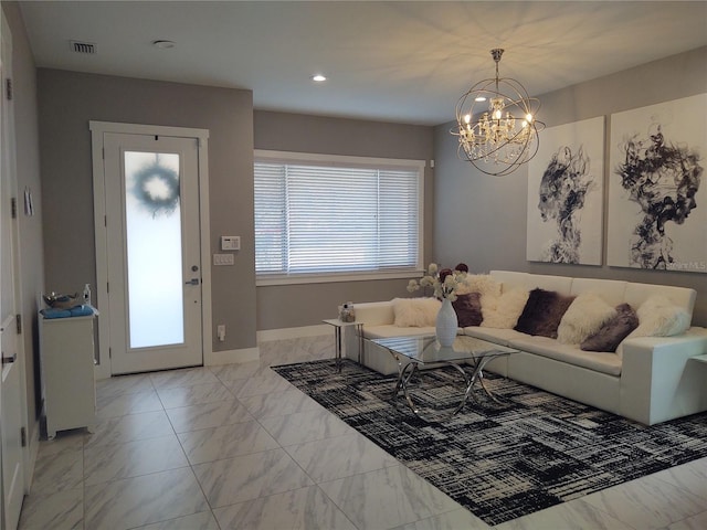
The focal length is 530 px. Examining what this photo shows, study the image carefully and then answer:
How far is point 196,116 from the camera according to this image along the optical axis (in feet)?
17.3

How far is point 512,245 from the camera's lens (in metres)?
6.21

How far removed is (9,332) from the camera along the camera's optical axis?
259cm

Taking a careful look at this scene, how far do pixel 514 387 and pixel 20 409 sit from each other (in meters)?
3.69

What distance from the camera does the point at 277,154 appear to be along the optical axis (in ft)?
21.6

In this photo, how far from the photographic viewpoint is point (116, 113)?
4.97 metres

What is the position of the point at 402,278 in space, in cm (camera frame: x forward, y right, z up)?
(758, 70, -20)

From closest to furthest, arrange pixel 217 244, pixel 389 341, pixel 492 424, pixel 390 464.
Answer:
pixel 390 464 < pixel 492 424 < pixel 389 341 < pixel 217 244

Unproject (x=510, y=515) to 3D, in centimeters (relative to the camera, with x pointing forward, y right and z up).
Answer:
(256, 76, -121)

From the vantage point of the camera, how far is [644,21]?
146 inches

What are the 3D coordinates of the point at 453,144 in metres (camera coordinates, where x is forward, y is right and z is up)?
(7.12, 1.35, 1.63)

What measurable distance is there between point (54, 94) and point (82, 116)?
28 centimetres

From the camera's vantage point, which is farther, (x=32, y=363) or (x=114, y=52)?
(x=114, y=52)

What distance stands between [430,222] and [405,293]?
3.57 ft

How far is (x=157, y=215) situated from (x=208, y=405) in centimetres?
202

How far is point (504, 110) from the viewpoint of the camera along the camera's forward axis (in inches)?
235

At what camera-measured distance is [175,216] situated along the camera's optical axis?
5246mm

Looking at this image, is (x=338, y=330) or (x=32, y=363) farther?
(x=338, y=330)

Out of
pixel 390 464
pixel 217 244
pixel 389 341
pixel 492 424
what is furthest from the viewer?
pixel 217 244

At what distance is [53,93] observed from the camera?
4.73 m

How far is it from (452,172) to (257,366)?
3.71 metres

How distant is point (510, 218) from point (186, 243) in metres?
3.65

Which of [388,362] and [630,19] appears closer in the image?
[630,19]
